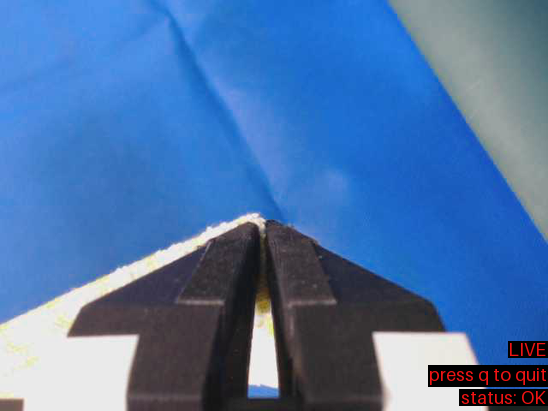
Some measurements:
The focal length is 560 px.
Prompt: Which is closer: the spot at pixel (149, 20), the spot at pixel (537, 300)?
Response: the spot at pixel (537, 300)

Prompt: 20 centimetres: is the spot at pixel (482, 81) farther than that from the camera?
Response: yes

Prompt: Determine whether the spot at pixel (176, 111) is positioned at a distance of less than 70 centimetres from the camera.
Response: yes

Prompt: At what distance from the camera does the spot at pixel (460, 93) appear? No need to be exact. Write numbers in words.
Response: thirty-three centimetres

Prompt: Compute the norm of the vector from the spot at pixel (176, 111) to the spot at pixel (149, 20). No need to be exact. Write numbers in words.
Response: seven centimetres

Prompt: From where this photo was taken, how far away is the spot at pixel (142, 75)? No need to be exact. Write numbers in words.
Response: thirty-four centimetres

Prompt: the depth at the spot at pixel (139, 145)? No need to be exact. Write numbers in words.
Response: thirty-three centimetres

